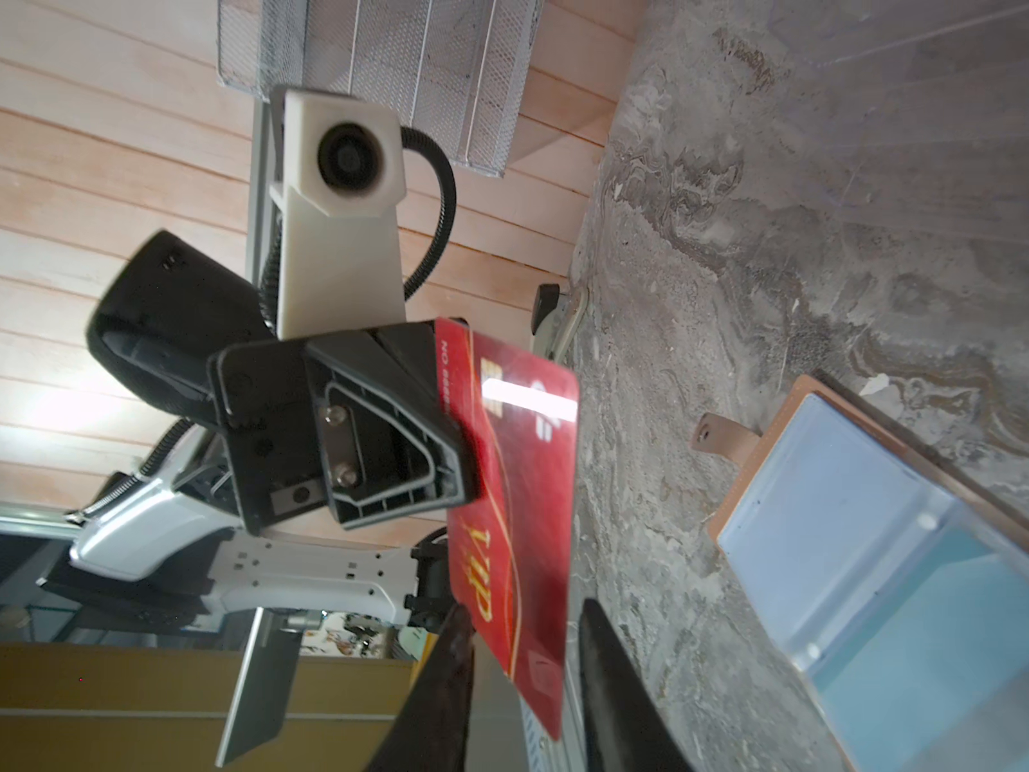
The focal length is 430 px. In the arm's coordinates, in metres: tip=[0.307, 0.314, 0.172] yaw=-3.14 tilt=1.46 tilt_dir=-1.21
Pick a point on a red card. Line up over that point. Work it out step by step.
Red card: pixel (518, 482)
Spot straight below the gripper: (983, 667)
Error right in the image ≈ 0.019 m (measured in the arm's xy plane; from this camera angle, the point appears left of the landing spot)
Error up in the image ≈ 0.022 m
Image right, in the arm's axes = (cos(yaw), sin(yaw)) = (cos(-3.14), sin(-3.14)) = (-1.000, -0.002)
Image up, in the arm's axes = (-sin(yaw), cos(yaw)) = (0.002, -1.000)
Move = error right * image right + error up * image up = 0.019 * (-1.000, -0.002) + 0.022 * (0.002, -1.000) = (-0.019, -0.022) m
New position = tip + move = (0.307, 0.314) + (-0.019, -0.022) = (0.288, 0.292) m
Length of the move = sqrt((-0.019)^2 + (-0.022)^2) = 0.029 m
Lined up already (within 0.02 m)? 0.029 >= 0.02, so no
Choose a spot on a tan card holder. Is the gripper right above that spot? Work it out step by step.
Tan card holder: pixel (748, 468)
Spot straight below the gripper: (983, 667)
Error right in the image ≈ -0.057 m
Error up in the image ≈ 0.098 m
Image right, in the arm's axes = (cos(yaw), sin(yaw)) = (cos(-3.14), sin(-3.14)) = (-1.000, -0.002)
Image up, in the arm's axes = (-sin(yaw), cos(yaw)) = (0.002, -1.000)
Move = error right * image right + error up * image up = -0.057 * (-1.000, -0.002) + 0.098 * (0.002, -1.000) = (0.057, -0.098) m
New position = tip + move = (0.307, 0.314) + (0.057, -0.098) = (0.364, 0.216) m
Length of the move = sqrt(0.057^2 + (-0.098)^2) = 0.113 m
Lined up (within 0.02 m)? 0.113 >= 0.02, so no
